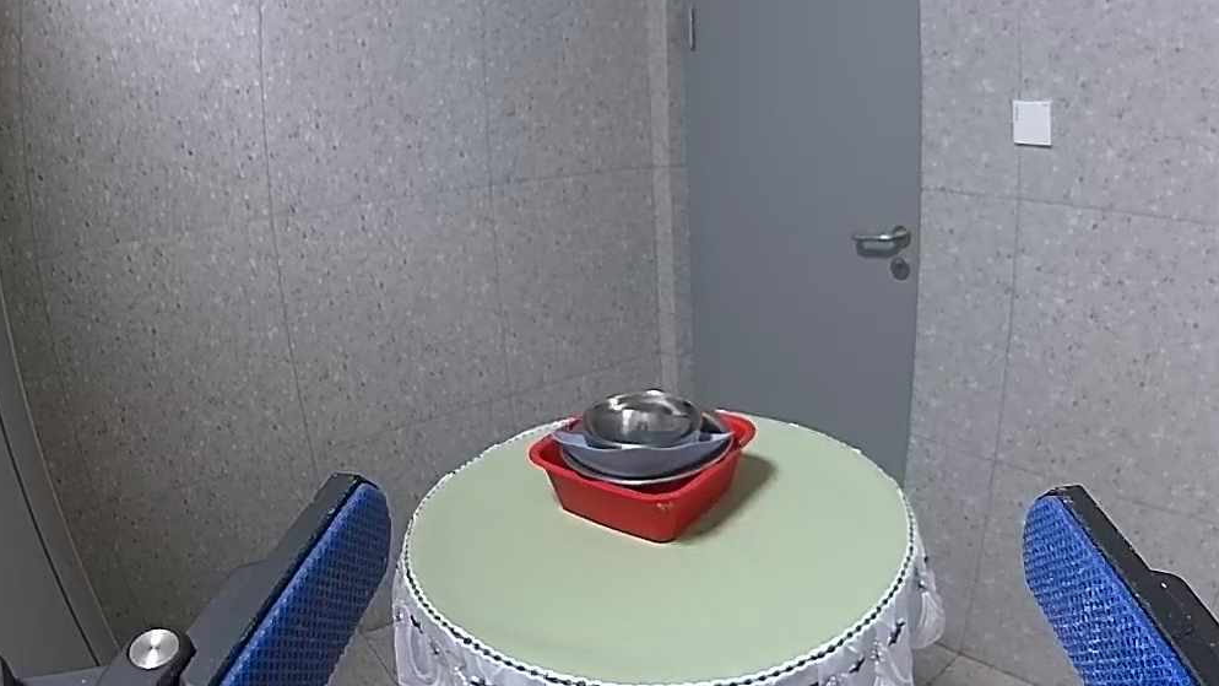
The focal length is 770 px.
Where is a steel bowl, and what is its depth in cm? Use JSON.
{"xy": [641, 415], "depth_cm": 90.7}
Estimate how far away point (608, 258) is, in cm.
227.5
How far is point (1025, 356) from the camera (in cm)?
152.9
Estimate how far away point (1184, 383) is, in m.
1.27
